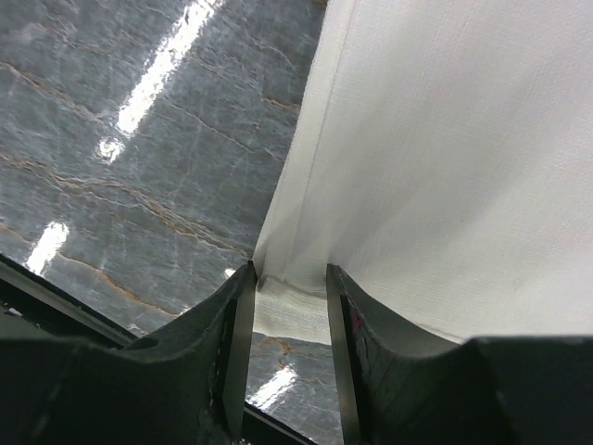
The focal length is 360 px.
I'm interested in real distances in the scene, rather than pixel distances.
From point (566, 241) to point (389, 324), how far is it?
0.361ft

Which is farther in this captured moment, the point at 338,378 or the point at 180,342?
the point at 338,378

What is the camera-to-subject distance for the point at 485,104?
0.421ft

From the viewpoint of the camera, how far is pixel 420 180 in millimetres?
138

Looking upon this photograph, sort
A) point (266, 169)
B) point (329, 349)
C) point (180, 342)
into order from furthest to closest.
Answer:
point (329, 349) > point (266, 169) > point (180, 342)

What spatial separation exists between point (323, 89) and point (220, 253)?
0.076m

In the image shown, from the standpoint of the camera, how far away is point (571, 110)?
0.425ft

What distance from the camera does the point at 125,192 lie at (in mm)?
141

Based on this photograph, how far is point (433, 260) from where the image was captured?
0.151 metres

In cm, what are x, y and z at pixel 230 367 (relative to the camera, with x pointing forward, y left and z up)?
(9.0, 1.6, -3.6)

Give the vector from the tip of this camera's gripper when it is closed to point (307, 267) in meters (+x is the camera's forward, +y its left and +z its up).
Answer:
(0.004, -0.007, 0.002)

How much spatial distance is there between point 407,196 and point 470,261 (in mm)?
42

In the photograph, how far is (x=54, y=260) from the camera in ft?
0.500

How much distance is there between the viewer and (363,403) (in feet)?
0.245

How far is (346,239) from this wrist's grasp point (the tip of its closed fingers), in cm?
2.7

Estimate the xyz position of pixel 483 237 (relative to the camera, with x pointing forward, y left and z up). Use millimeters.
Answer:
(147, -77, -6)

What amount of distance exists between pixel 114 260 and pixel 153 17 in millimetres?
95

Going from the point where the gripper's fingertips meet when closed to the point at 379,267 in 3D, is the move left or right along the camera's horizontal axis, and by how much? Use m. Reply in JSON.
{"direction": "right", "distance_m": 0.037}

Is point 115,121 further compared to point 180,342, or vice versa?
point 115,121

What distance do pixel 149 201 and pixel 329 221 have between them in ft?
0.234

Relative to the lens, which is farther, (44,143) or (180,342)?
(44,143)

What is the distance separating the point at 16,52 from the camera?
121 mm

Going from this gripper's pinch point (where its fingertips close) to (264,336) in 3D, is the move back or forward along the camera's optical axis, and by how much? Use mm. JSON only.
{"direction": "forward", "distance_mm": 19}

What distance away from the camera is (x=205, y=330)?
3.25 inches

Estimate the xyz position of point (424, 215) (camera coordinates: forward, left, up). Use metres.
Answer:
(0.143, -0.051, 0.003)

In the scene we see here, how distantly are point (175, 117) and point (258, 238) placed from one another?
2.19 inches

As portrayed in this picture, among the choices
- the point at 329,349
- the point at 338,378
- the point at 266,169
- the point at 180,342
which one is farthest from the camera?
the point at 329,349
